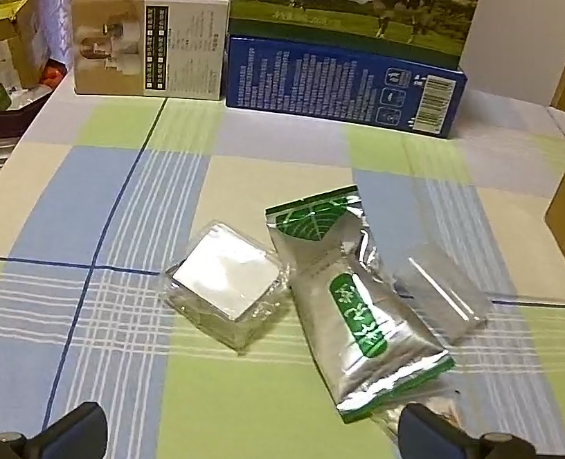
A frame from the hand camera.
what depth is the point at 164,146 at
In centimetres, please. 52.5 cm
I'd like the distance from the camera to the point at 437,349. In centimetres, please. 32.8 cm
the camera and the point at 99,398 more than 20 cm apart? yes
need distance the point at 7,351 to the point at 122,226
In centimetres, please. 15.0 cm
